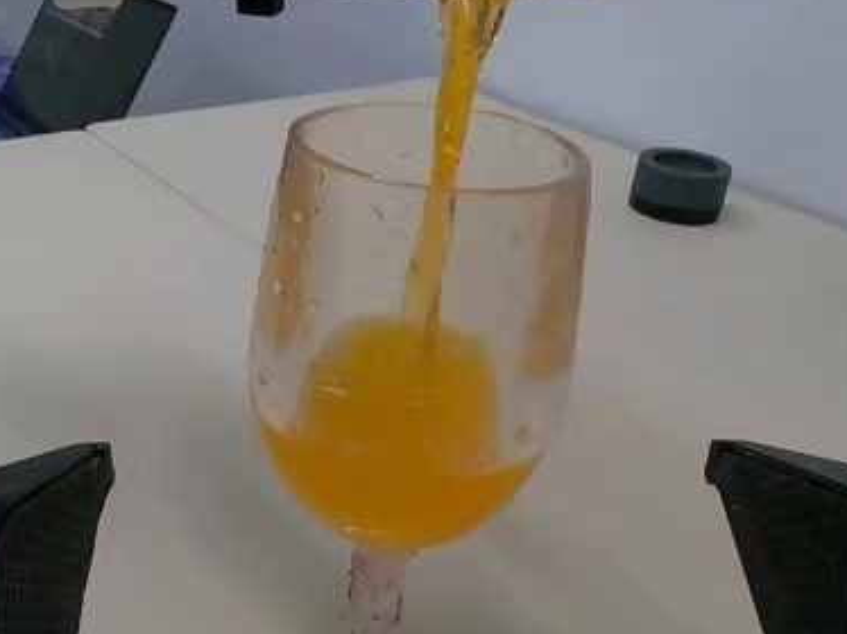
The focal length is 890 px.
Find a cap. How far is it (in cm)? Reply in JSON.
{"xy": [678, 186], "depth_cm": 60.9}
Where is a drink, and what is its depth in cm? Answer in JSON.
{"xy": [386, 451], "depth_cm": 18.5}
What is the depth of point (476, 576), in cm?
31.4
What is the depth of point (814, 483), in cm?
8.5
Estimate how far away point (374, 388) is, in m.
0.180
